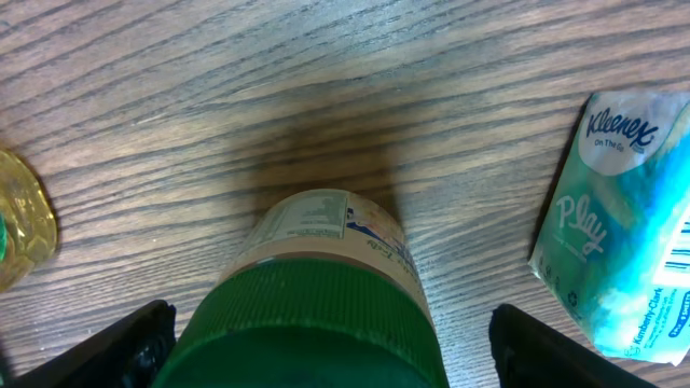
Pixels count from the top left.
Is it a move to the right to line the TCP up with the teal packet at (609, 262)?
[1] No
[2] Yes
2
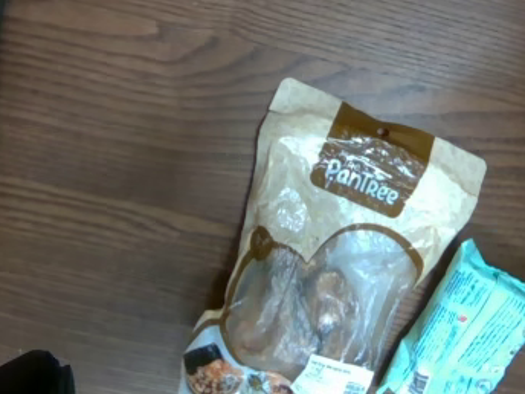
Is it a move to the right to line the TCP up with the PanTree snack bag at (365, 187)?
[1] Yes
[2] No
1
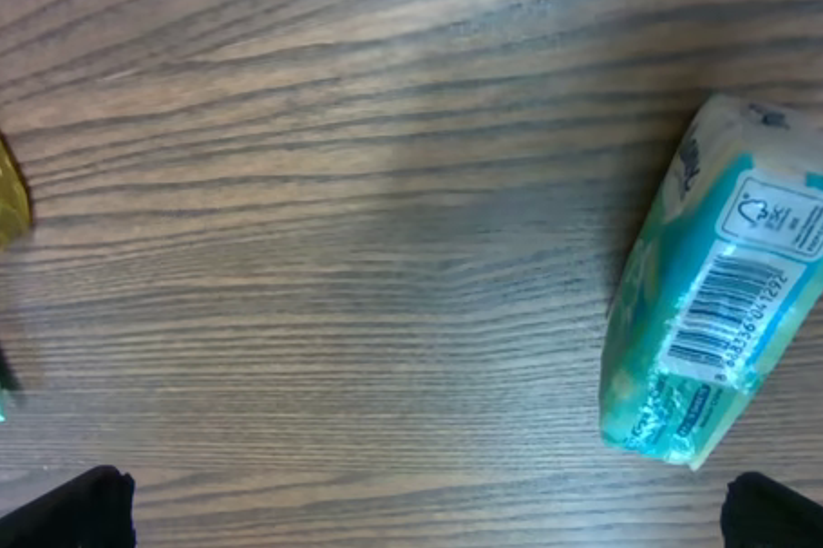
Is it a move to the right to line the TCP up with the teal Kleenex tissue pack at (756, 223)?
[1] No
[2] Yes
2
